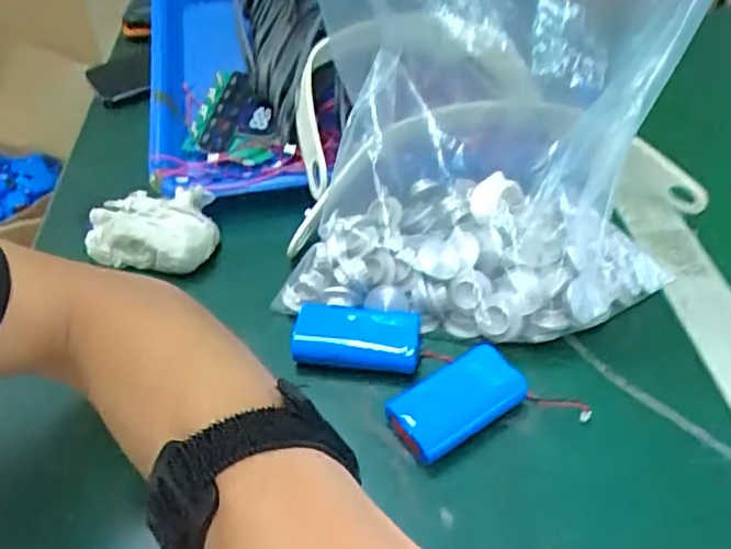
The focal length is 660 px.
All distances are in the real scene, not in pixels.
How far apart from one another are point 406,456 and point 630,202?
25.2 cm

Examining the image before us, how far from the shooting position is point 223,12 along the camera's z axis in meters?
0.51

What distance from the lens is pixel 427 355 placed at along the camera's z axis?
1.202 ft

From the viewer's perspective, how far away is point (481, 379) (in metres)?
0.34

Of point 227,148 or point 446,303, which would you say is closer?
point 446,303

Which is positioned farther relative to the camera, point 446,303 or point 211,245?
point 211,245

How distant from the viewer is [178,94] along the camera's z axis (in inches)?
20.10

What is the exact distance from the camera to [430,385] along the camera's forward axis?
33.2 cm

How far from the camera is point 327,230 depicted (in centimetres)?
38.3

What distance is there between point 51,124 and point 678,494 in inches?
42.47

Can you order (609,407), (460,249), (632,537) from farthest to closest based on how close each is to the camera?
(460,249), (609,407), (632,537)

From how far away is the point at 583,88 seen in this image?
32.9 cm

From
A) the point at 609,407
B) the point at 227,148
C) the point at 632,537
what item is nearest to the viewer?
the point at 632,537

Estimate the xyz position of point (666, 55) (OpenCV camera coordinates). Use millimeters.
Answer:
(132, -96, 289)

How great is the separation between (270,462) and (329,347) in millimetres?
164

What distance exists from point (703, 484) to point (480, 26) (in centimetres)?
24.9

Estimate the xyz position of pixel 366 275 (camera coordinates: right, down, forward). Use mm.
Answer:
(0, 0, 371)

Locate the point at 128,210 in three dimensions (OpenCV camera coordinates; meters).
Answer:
(-0.152, -0.041, 0.423)

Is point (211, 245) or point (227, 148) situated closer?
point (211, 245)

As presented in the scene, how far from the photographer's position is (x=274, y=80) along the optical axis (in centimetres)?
49.4

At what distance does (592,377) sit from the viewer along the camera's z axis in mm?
350

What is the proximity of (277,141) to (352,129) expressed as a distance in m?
0.10

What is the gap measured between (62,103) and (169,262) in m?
0.77
